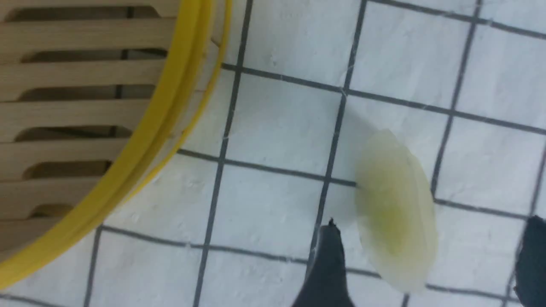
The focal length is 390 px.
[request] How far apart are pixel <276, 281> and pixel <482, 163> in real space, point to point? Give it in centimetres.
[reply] About 11.1 cm.
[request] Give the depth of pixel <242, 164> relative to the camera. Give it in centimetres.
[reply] About 17.7 cm.
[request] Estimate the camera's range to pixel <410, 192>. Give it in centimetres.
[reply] About 16.1 cm.
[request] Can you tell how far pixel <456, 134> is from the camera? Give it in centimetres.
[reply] About 17.8 cm.
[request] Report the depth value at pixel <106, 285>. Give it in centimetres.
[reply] About 18.2 cm.
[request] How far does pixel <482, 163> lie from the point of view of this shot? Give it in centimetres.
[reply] About 18.1 cm.
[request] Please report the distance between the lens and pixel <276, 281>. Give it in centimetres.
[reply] About 18.5 cm.
